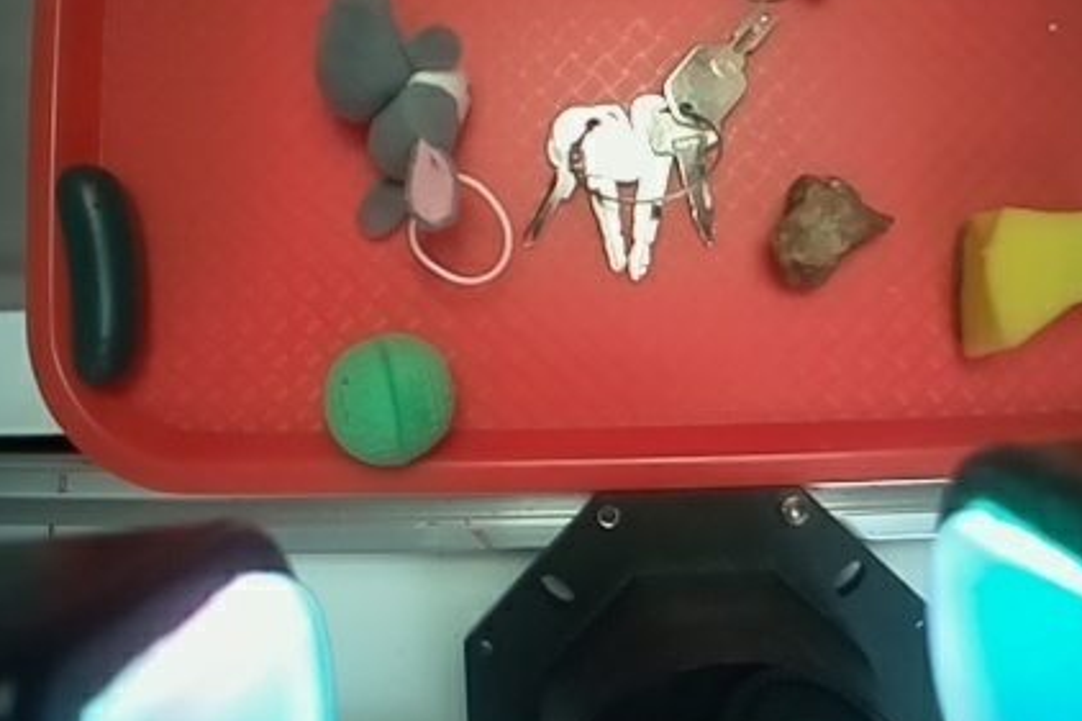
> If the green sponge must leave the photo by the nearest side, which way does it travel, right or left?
right
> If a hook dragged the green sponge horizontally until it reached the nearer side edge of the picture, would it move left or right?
right
